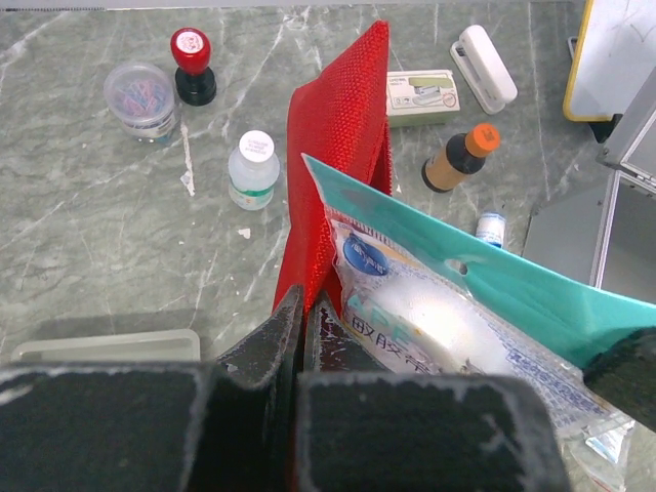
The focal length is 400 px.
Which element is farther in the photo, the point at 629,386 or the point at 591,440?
the point at 591,440

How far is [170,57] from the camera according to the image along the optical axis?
1.426ft

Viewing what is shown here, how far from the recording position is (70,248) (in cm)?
37.4

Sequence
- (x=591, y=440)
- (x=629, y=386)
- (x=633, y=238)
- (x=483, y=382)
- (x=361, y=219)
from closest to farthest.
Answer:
(x=483, y=382) → (x=629, y=386) → (x=361, y=219) → (x=633, y=238) → (x=591, y=440)

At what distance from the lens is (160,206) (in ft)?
1.311

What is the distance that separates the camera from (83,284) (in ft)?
1.214

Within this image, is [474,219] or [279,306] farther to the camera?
[474,219]

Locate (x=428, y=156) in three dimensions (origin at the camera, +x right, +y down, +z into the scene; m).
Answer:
(0.122, -0.111, 0.480)

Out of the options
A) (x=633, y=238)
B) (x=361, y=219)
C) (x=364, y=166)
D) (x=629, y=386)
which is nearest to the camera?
(x=629, y=386)

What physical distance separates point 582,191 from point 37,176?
0.549 m

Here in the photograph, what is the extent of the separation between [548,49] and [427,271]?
24.65 inches

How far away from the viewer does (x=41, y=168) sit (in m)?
0.383

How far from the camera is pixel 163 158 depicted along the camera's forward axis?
16.15 inches

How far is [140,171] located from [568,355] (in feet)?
1.361

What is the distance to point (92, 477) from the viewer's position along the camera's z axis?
29 mm

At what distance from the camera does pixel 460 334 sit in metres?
0.092

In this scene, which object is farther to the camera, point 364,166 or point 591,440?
point 591,440

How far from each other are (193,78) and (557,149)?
1.503 feet

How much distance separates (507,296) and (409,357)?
3.9cm

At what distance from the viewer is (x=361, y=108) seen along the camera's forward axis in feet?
0.367

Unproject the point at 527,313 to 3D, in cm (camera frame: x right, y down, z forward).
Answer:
(3.7, 1.2, 7.4)

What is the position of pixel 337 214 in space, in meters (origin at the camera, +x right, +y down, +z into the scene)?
(0.003, -0.008, 0.097)

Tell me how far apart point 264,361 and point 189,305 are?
0.330m
